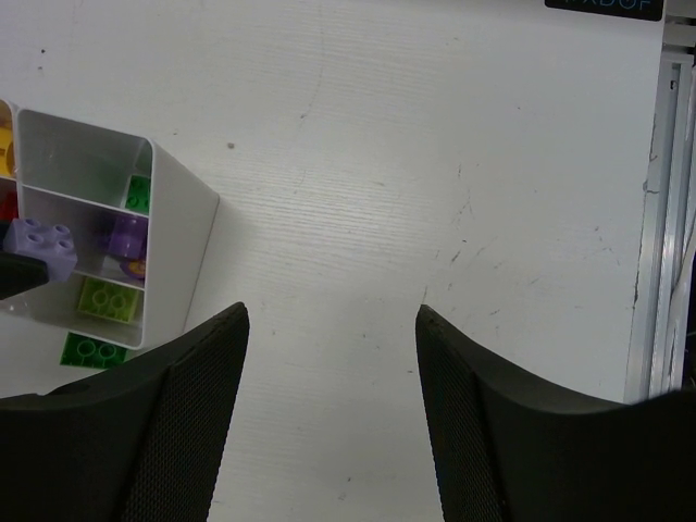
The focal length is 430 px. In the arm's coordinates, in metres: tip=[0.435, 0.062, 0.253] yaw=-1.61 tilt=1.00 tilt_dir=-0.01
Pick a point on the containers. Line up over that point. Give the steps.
Containers: at (179, 234)
Where the gripper would land: (351, 314)
Error right in the image ≈ -0.132 m
Error up in the image ≈ 0.061 m
Image right, in the arm's axes = (cos(yaw), sin(yaw)) = (cos(-1.61), sin(-1.61)) = (-0.039, -0.999)
Image up, in the arm's axes = (-sin(yaw), cos(yaw)) = (0.999, -0.039)
Move = error right * image right + error up * image up = -0.132 * (-0.039, -0.999) + 0.061 * (0.999, -0.039) = (0.066, 0.129) m
Goal = tip + move = (0.435, 0.062) + (0.066, 0.129) = (0.501, 0.191) m
Distance to move = sqrt(0.066^2 + 0.129^2) = 0.145 m
Lined up before the move (within 0.02 m)? 0.145 >= 0.02, so no
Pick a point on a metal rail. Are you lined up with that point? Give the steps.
Metal rail: at (663, 218)
Where the gripper would land: (351, 314)
Error right in the image ≈ 0.291 m
Error up in the image ≈ 0.092 m
Image right, in the arm's axes = (cos(yaw), sin(yaw)) = (cos(-1.61), sin(-1.61)) = (-0.039, -0.999)
Image up, in the arm's axes = (-sin(yaw), cos(yaw)) = (0.999, -0.039)
Move = error right * image right + error up * image up = 0.291 * (-0.039, -0.999) + 0.092 * (0.999, -0.039) = (0.081, -0.294) m
Goal = tip + move = (0.435, 0.062) + (0.081, -0.294) = (0.516, -0.232) m
Distance to move = sqrt(0.081^2 + (-0.294)^2) = 0.305 m
Lined up (within 0.02 m)? 0.305 >= 0.02, so no
